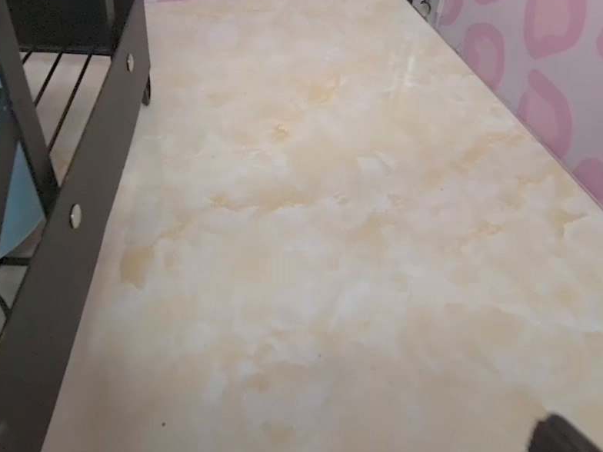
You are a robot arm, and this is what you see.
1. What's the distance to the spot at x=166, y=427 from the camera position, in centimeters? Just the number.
19.3
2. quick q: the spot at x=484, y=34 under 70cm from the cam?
Yep.
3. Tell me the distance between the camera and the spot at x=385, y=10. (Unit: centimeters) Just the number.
41.2
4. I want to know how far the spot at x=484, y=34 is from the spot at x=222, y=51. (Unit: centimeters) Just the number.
23.4
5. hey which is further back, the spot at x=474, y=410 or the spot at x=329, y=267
spot at x=329, y=267
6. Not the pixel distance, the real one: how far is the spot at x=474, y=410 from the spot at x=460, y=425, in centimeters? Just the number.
0.8
